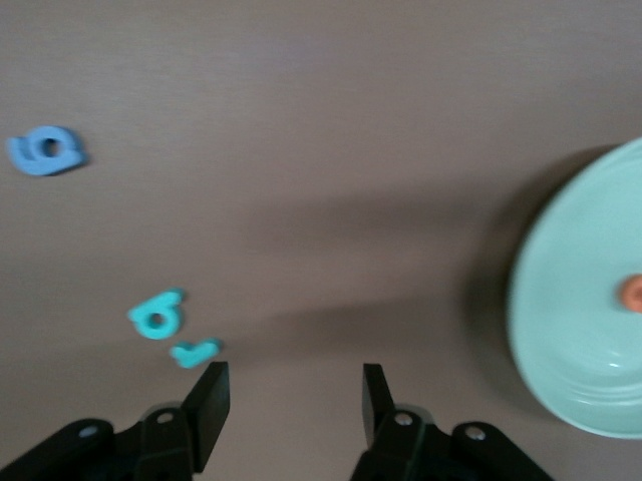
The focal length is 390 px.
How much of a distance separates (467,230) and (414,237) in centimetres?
3.4

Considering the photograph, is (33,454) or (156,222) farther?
(156,222)

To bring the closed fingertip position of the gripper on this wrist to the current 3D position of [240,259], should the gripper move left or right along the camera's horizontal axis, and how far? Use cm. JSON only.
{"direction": "left", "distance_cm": 4.0}

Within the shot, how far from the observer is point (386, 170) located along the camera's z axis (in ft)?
0.758

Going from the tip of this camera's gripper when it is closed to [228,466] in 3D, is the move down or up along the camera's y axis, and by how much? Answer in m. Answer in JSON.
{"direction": "down", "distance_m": 0.097}

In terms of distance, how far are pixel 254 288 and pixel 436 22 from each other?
0.614 ft

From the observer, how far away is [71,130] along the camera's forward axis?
0.705ft

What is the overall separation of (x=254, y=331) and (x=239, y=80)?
151 millimetres

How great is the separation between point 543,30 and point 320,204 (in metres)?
0.162

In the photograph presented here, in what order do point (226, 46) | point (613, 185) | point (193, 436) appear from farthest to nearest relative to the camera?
point (613, 185) → point (226, 46) → point (193, 436)

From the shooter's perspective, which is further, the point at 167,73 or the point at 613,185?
the point at 613,185

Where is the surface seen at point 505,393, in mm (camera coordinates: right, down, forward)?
(127, 106, 269)

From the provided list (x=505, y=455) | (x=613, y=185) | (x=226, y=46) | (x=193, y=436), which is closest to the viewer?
(x=505, y=455)

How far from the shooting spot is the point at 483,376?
0.265 m

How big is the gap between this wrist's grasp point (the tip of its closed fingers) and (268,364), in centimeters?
9.6

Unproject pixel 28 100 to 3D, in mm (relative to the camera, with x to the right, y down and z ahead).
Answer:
(-161, -77, 210)

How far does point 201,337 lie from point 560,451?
27.2 cm

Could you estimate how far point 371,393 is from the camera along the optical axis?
5.15 inches

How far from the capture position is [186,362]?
0.241 meters

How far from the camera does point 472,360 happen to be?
0.859 ft

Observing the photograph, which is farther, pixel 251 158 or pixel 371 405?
pixel 251 158

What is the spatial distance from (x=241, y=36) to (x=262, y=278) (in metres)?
0.138

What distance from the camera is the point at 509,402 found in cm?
27.1

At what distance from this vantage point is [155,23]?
0.206 m

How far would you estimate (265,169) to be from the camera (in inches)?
8.92

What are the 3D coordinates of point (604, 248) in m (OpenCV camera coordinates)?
(0.179, 0.004, 0.245)

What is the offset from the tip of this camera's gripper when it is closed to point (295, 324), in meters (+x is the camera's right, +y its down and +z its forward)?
(-0.007, -0.007, 0.085)
